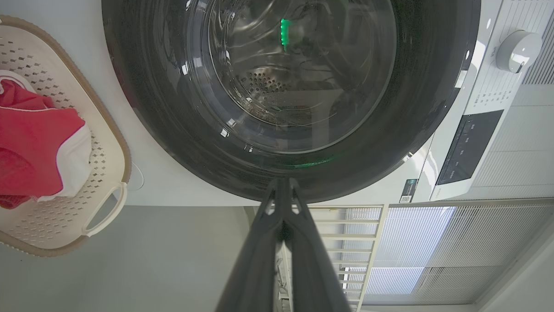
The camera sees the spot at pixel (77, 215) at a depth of 14.8 in.
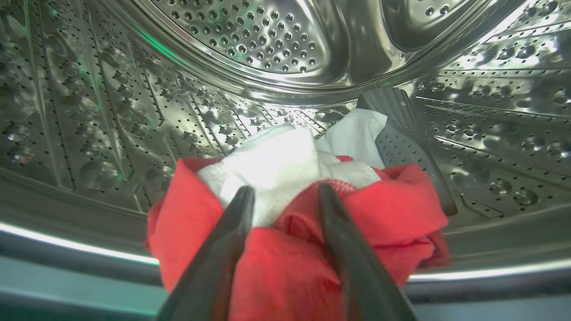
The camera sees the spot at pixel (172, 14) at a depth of 10.4 in.
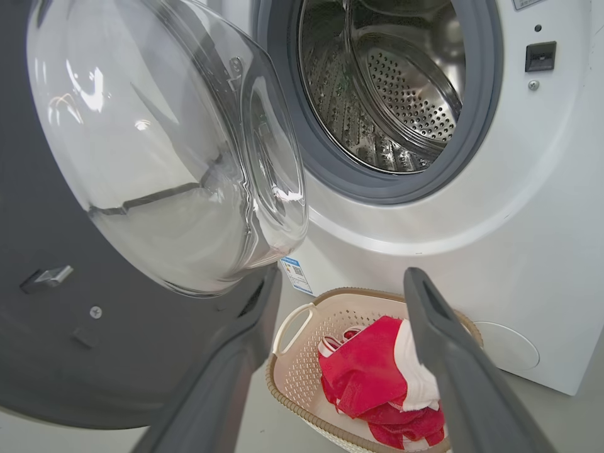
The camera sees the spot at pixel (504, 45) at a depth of 10.2 in.
